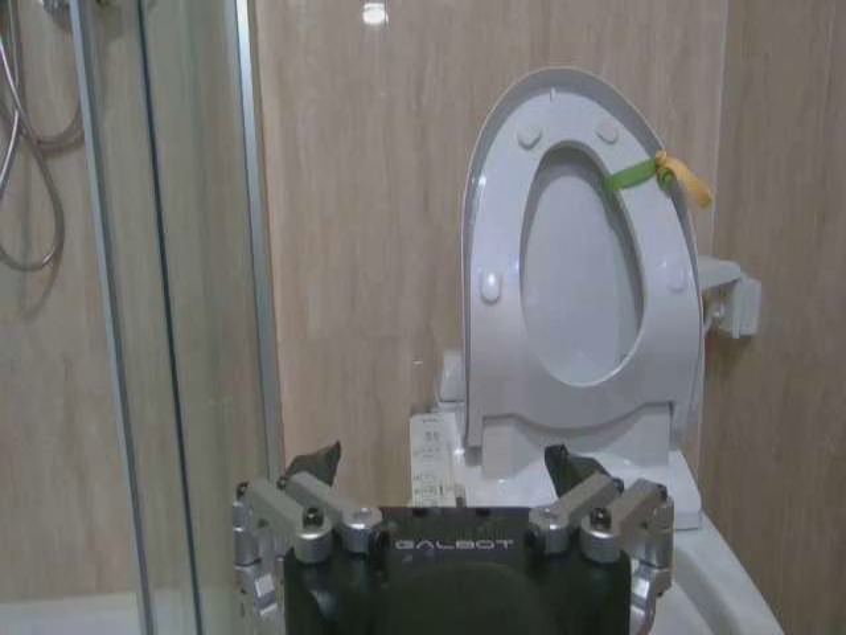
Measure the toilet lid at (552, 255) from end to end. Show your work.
True size ≈ 37.9 cm
Opposite edges: (464, 257), (694, 252)
Apparent size = √((694 - 464)² + (257 - 252)²) = 230 px
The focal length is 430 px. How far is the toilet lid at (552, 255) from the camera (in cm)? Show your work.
Depth = focal length × true size / apparent size = 430 × 37.9 / 230 = 70.9 cm
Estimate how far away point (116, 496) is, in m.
1.001
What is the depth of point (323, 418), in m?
1.026
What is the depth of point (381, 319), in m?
1.011
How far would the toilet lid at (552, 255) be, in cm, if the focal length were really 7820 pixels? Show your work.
Depth = focal length × true size / apparent size = 7820 × 37.9 / 230 = 1288.6 cm
